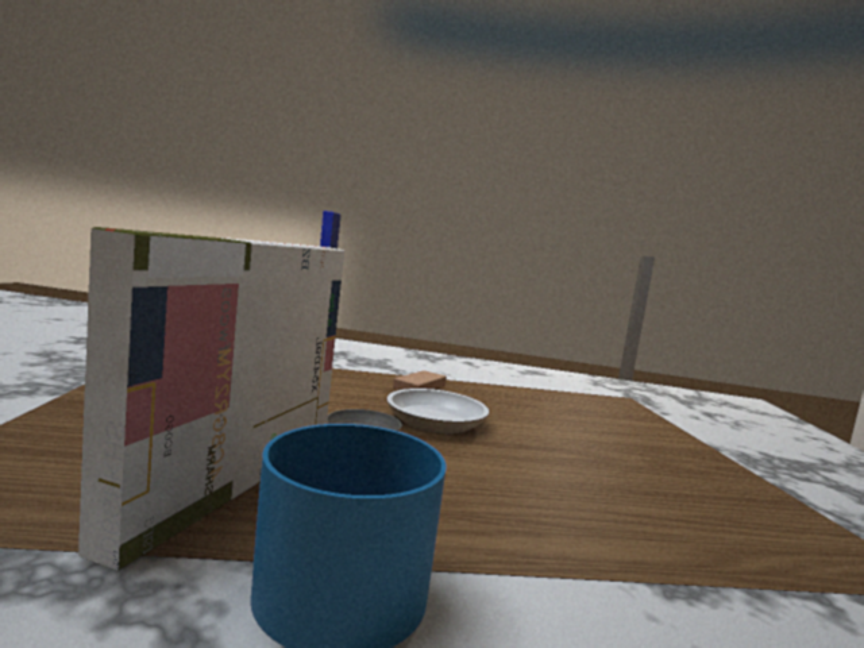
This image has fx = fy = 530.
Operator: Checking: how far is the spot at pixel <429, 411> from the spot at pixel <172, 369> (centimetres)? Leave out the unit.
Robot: 24.7
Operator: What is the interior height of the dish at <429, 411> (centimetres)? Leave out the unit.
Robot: 1.1
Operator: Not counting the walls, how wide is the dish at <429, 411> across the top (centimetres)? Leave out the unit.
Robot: 7.2
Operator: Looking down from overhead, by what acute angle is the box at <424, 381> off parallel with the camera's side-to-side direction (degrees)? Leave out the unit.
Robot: 61
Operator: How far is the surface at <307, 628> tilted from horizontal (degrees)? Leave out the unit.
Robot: 90
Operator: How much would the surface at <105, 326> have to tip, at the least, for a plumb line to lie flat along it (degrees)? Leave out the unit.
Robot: 0
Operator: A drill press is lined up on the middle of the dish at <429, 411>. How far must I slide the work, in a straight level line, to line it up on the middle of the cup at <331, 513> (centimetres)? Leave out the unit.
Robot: 21.7
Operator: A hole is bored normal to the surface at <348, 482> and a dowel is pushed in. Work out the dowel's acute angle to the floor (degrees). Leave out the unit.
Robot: 0
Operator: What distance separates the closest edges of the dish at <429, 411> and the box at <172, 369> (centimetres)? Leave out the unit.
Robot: 6.1
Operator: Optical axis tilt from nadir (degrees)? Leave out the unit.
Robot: 82
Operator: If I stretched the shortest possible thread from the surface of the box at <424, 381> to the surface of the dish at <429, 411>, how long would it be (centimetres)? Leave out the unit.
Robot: 2.8
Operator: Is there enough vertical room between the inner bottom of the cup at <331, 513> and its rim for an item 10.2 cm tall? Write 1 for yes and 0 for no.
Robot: 0
